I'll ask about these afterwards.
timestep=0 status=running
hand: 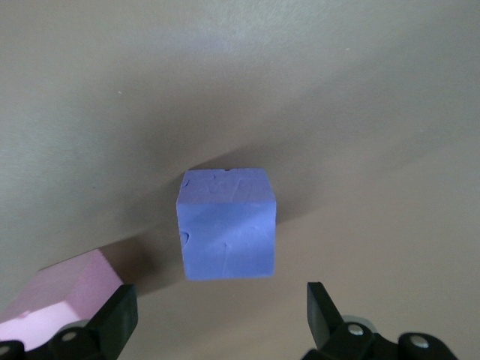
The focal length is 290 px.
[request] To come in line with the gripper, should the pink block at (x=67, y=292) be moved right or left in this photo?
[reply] Right
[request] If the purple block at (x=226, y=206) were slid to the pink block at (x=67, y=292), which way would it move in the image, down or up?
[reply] Down
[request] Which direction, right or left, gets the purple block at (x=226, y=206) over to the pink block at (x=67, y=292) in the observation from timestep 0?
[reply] Left
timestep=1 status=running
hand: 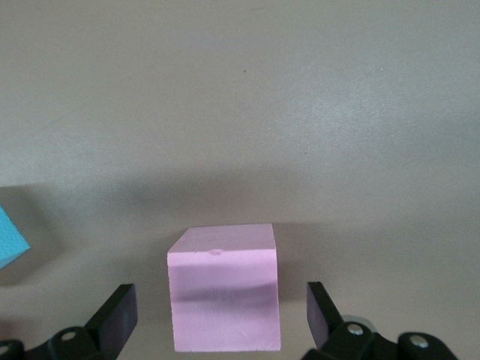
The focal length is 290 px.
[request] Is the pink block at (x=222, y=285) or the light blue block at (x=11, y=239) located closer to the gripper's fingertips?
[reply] The pink block
